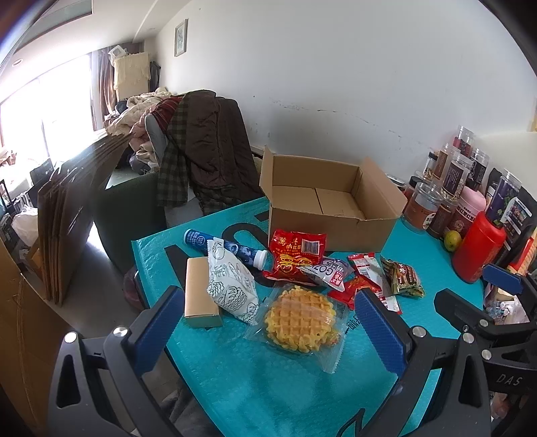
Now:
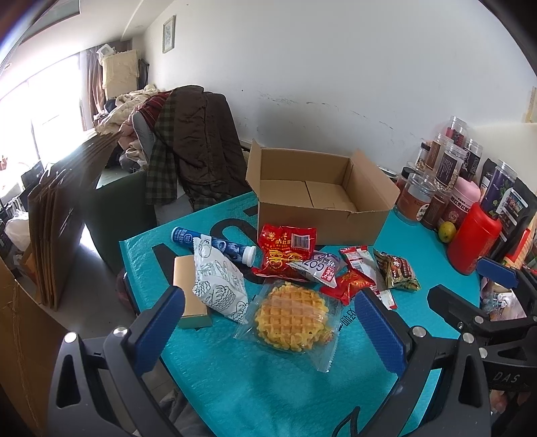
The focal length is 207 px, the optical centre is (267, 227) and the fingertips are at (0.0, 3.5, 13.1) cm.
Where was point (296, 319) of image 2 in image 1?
[305, 321]
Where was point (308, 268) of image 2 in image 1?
[318, 272]
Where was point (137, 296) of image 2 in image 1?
[149, 295]
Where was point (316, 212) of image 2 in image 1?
[326, 219]
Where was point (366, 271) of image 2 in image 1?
[373, 277]
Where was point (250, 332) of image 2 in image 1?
[260, 333]
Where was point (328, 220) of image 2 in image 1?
[337, 227]
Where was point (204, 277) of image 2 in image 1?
[218, 278]
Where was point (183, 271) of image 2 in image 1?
[196, 272]
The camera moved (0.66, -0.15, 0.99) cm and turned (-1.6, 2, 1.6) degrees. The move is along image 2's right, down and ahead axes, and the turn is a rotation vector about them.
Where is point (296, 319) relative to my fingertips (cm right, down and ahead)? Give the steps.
In image 1: (305, 321)
Lens distortion: small
Corrected for the turn = (305, 321) rotated by (1.6, -2, -1.6) degrees = (300, 313)
Shift in y = 313 - 319 = -6 px, too small to triangulate
Depth: about 22.3 cm
Right of the camera: about 3.4 cm
Down from the camera: about 10.7 cm
From the fingertips = (right, down, depth) - fingertips = (3.4, 10.7, 22.3) - (0.0, 3.5, 13.1) = (3.4, 7.2, 9.2) cm
Between the fingers? no
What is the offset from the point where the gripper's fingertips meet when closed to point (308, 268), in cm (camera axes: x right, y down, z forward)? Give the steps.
In image 1: (318, 272)
Lens distortion: small
Corrected for the turn = (318, 272) rotated by (1.6, -2, -1.6) degrees = (311, 264)
Shift in y = 264 - 268 = -4 px, too small to triangulate
Depth: about 25.2 cm
Right of the camera: about 5.2 cm
Down from the camera: about 5.1 cm
From the fingertips = (right, down, depth) - fingertips = (5.2, 5.1, 25.2) - (0.0, 3.5, 13.1) = (5.2, 1.6, 12.1) cm
Between the fingers? no
